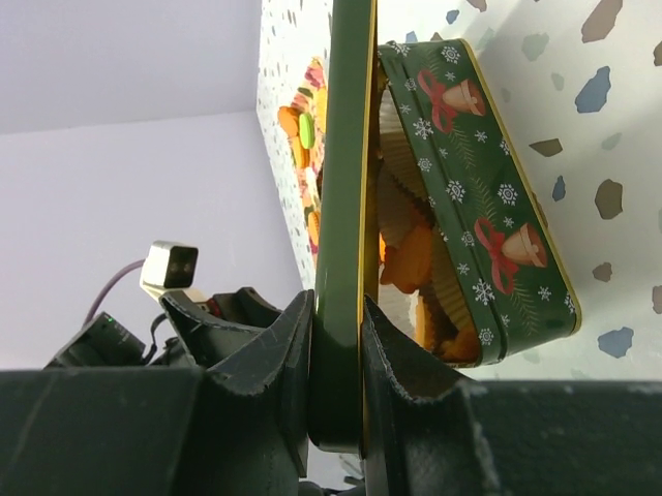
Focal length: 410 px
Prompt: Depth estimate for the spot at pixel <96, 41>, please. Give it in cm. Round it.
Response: 66 cm.

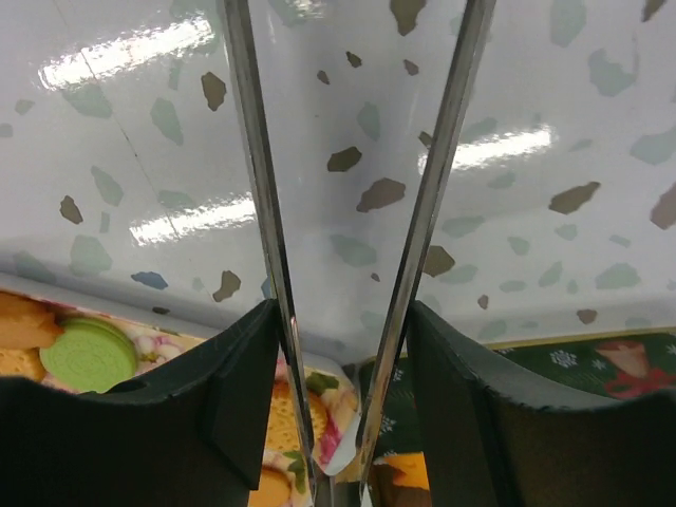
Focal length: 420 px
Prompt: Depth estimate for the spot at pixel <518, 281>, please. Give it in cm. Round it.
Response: 19 cm.

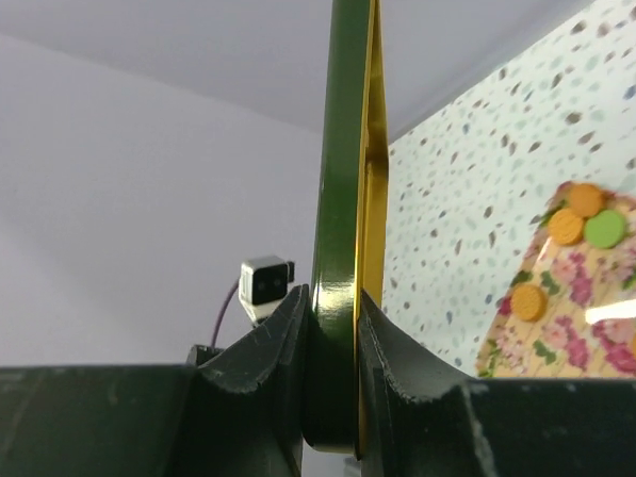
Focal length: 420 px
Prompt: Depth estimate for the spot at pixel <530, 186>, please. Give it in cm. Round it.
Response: 58 cm.

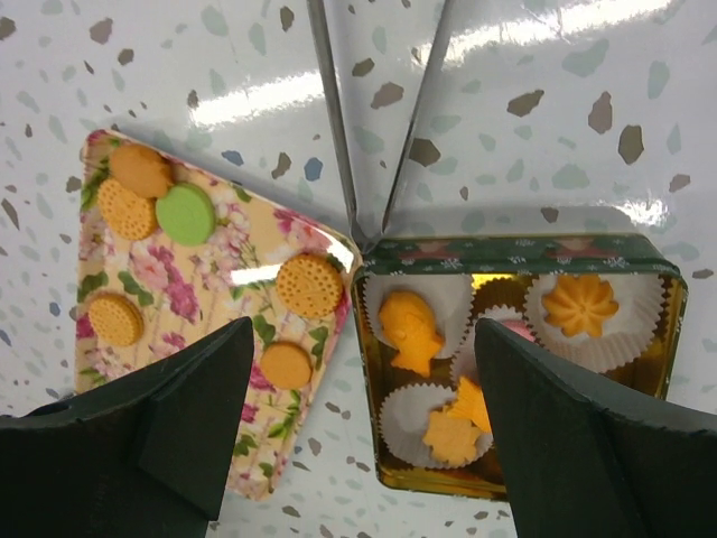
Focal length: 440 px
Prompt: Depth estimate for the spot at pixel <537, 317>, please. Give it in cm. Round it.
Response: 26 cm.

